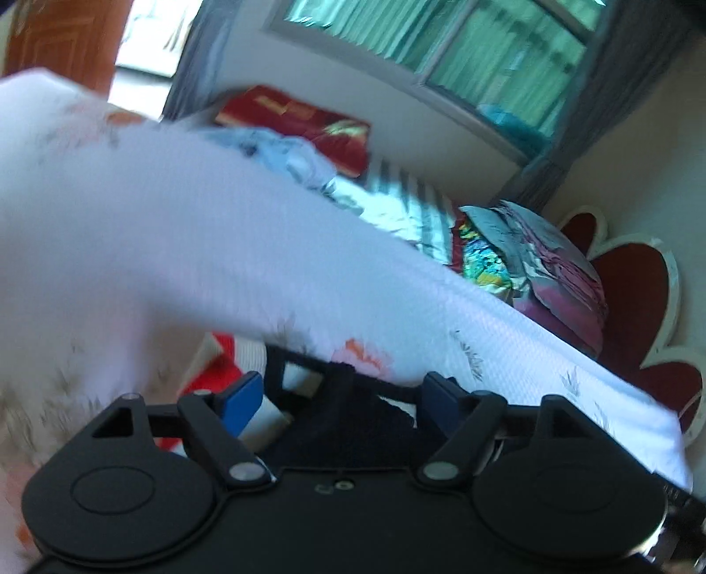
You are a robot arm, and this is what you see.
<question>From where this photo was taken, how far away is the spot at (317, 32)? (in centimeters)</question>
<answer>123.8 centimeters</answer>
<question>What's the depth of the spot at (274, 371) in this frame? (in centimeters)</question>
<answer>19.9 centimeters</answer>
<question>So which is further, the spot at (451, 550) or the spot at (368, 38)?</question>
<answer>the spot at (368, 38)</answer>
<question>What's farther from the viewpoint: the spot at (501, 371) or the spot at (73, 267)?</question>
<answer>the spot at (501, 371)</answer>
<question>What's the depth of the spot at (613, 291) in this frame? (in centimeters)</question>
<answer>110.1 centimeters</answer>
